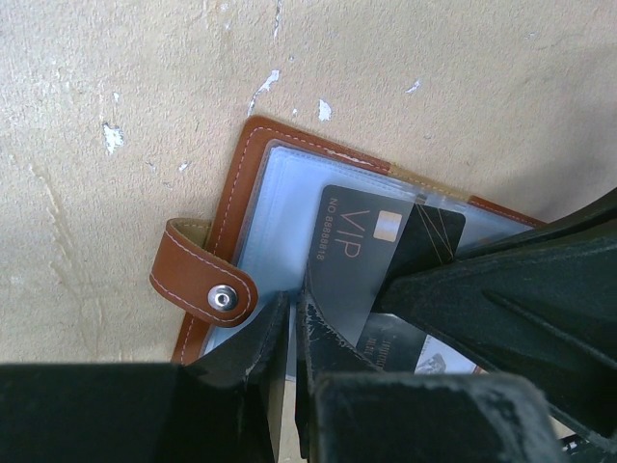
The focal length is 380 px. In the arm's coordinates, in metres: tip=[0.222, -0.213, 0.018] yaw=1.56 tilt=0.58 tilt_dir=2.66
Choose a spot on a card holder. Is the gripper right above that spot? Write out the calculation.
Card holder: at (254, 248)
Where the gripper would land: (287, 289)
Offset right in the image ~ -0.014 m
Offset up in the image ~ 0.023 m
Image right, in the arm's axes = (cos(yaw), sin(yaw)) = (cos(1.56), sin(1.56)) = (0.011, 1.000)
Image up, in the arm's axes = (-sin(yaw), cos(yaw)) = (-1.000, 0.011)
Move = offset right * image right + offset up * image up = -0.014 * (0.011, 1.000) + 0.023 * (-1.000, 0.011) = (-0.023, -0.014) m
Goal = tip + move = (0.222, -0.213) + (-0.023, -0.014) = (0.199, -0.227) m
Length of the move = sqrt((-0.023)**2 + (-0.014)**2) = 0.027 m
Lined up (within 0.02 m)? 0.027 >= 0.02, so no
